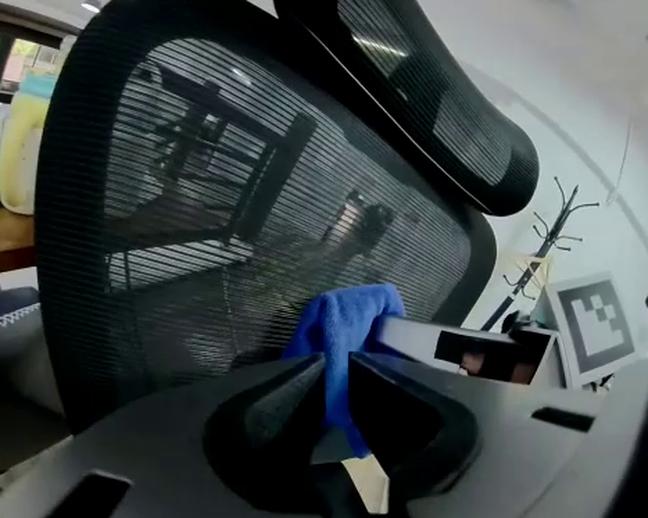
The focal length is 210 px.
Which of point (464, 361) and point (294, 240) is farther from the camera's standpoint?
point (294, 240)

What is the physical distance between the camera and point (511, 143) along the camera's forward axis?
19.1cm

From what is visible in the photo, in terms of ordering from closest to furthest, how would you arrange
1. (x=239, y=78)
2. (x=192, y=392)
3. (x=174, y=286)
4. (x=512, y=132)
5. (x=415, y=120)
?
(x=192, y=392) < (x=239, y=78) < (x=174, y=286) < (x=415, y=120) < (x=512, y=132)

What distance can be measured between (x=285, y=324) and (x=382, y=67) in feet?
0.791

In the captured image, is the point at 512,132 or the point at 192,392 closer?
the point at 192,392

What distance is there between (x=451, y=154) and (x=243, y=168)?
207mm

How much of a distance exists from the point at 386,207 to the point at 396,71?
125 mm

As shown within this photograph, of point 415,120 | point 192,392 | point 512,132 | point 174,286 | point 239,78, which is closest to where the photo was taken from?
point 192,392

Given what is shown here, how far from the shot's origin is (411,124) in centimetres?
16.1

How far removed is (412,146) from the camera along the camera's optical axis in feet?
0.565

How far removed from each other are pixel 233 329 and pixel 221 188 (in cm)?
11.7

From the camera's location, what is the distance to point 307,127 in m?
0.139

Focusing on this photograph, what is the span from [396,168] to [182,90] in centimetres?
18.1

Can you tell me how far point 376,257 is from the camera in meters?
0.216

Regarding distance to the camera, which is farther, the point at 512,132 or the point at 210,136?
the point at 512,132

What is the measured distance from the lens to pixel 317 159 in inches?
5.97

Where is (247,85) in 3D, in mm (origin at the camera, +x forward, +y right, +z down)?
(110, -52, -114)

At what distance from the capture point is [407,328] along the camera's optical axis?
144mm

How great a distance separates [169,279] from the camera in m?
0.132

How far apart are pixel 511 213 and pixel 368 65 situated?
0.252 metres

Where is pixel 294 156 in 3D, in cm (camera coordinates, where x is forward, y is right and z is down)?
(14.4, -2.2, -7.5)

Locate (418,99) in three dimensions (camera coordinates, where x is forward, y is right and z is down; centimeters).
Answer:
(15.5, 8.7, -14.9)

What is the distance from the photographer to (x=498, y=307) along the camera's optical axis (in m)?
0.966
